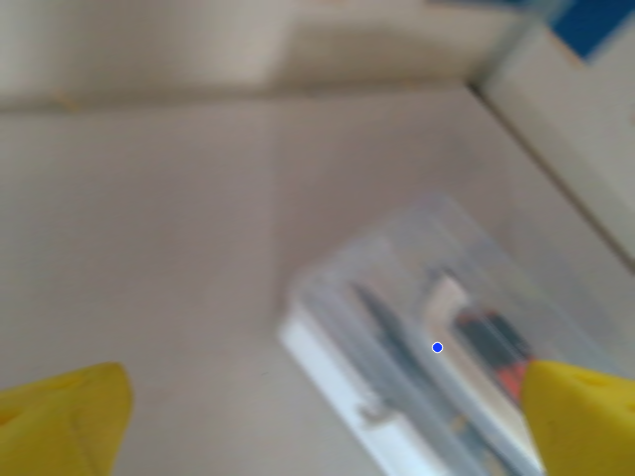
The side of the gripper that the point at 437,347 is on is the right.
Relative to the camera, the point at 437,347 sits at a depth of nine inches.
